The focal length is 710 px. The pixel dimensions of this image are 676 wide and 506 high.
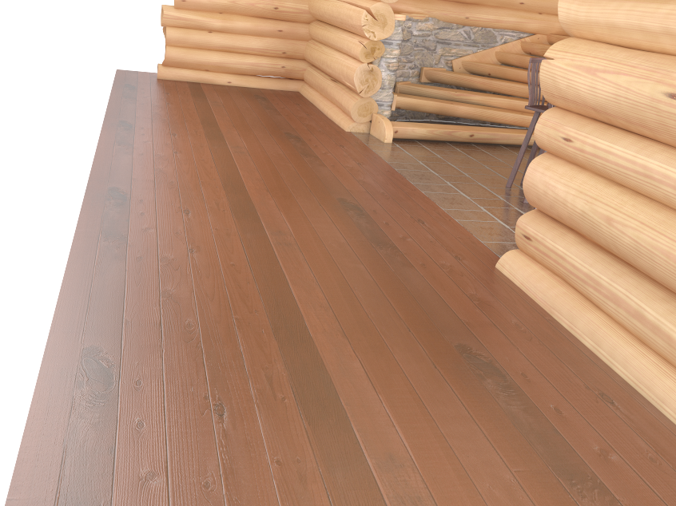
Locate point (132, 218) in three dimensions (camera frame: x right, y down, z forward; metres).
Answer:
(-1.50, -0.25, 5.14)

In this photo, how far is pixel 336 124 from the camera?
9584 millimetres

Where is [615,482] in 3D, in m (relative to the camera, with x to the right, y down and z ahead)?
(1.14, 0.95, 2.94)

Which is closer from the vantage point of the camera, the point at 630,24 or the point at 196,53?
the point at 630,24

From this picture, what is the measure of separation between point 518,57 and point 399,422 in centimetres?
842

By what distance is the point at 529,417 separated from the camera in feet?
10.9

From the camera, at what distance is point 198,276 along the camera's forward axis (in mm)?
4328

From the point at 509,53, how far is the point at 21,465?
9618 millimetres

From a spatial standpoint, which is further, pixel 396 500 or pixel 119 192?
pixel 119 192

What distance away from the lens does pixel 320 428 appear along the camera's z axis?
9.90ft

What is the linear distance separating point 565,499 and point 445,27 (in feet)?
28.4

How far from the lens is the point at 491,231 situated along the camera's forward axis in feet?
19.6

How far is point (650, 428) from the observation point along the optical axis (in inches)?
133

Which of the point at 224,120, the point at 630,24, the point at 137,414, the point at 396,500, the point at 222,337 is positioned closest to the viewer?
the point at 396,500

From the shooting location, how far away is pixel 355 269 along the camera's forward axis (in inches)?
188

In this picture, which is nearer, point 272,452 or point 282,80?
point 272,452

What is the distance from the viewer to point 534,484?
2.86 meters

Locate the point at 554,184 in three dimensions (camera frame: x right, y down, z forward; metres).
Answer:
(1.40, -0.44, 4.59)

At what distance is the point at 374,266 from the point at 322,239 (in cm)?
56

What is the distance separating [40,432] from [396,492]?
1403 millimetres

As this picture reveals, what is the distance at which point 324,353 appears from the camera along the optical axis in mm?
3631

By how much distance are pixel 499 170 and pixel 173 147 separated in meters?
3.67

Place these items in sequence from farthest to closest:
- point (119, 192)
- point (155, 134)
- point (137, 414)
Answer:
1. point (155, 134)
2. point (119, 192)
3. point (137, 414)
